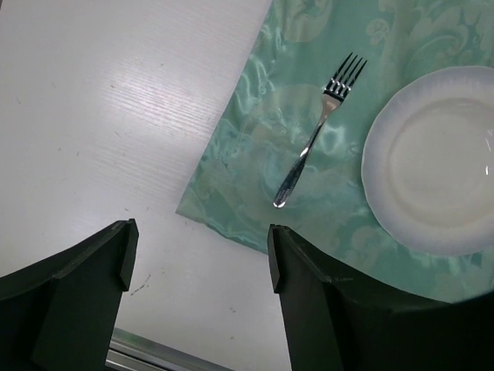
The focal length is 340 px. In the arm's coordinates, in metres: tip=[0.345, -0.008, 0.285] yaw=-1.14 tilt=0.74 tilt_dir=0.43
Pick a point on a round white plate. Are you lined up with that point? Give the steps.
Round white plate: pixel (428, 158)
Going straight down, the gripper lands at: (211, 175)
Offset right in the picture ≈ 0.255 m
Offset up in the picture ≈ 0.023 m
Picture right, in the arm's axes = (cos(yaw), sin(yaw)) = (cos(-1.14), sin(-1.14)) = (0.418, -0.909)
Picture up, in the arm's axes = (-sin(yaw), cos(yaw)) = (0.909, 0.418)
Move = offset right × picture right + offset up × picture up = 0.255 × (0.418, -0.909) + 0.023 × (0.909, 0.418) = (0.127, -0.222) m
New position = tip + move = (0.345, -0.008) + (0.127, -0.222) = (0.472, -0.230) m
Length of the move = √(0.127² + (-0.222)²) = 0.256 m
Lined up (within 0.02 m)? 0.256 ≥ 0.02, so no
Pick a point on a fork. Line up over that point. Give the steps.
Fork: pixel (339, 86)
Going straight down, the gripper lands at: (211, 175)
Offset right in the picture ≈ 0.146 m
Offset up in the picture ≈ 0.105 m
Picture right, in the arm's axes = (cos(yaw), sin(yaw)) = (cos(-1.14), sin(-1.14)) = (0.418, -0.909)
Picture up, in the arm's axes = (-sin(yaw), cos(yaw)) = (0.909, 0.418)
Move = offset right × picture right + offset up × picture up = 0.146 × (0.418, -0.909) + 0.105 × (0.909, 0.418) = (0.156, -0.089) m
New position = tip + move = (0.345, -0.008) + (0.156, -0.089) = (0.501, -0.097) m
Length of the move = √(0.156² + (-0.089)²) = 0.180 m
Already lined up (within 0.02 m)? 0.180 ≥ 0.02, so no
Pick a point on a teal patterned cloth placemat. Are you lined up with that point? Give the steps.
Teal patterned cloth placemat: pixel (415, 27)
Going straight down, the gripper lands at: (211, 175)
Offset right in the picture ≈ 0.227 m
Offset up in the picture ≈ 0.169 m
Picture right, in the arm's axes = (cos(yaw), sin(yaw)) = (cos(-1.14), sin(-1.14)) = (0.418, -0.909)
Picture up, in the arm's axes = (-sin(yaw), cos(yaw)) = (0.909, 0.418)
Move = offset right × picture right + offset up × picture up = 0.227 × (0.418, -0.909) + 0.169 × (0.909, 0.418) = (0.249, -0.136) m
New position = tip + move = (0.345, -0.008) + (0.249, -0.136) = (0.594, -0.144) m
Length of the move = √(0.249² + (-0.136)²) = 0.284 m
Lined up (within 0.02 m)? 0.284 ≥ 0.02, so no
